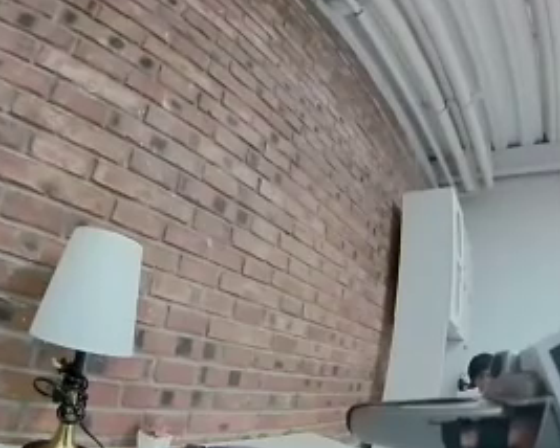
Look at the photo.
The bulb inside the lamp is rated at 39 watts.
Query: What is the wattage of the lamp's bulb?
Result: 39 watts
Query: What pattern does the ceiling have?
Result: Parallel ridges
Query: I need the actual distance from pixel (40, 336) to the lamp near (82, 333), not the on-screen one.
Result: They're about 2.3 inches apart.
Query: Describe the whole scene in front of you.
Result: The view looks upward at a long wall that curves across the image under a white ribbed ceiling with pipes. A lamp with a pale shade and a cord wound around its stem stands at the lower left, and a tall white cabinet stands at the right. At the lower right, part of some dark and grey equipment reaches into view.
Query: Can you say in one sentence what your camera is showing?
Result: A tilted indoor view shows a table lamp with a white shade in front of a brick wall, with a tall white cabinet further to the right.
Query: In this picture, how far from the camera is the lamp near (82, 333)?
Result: The lamp near (82, 333) sits about 13.4 inches away.
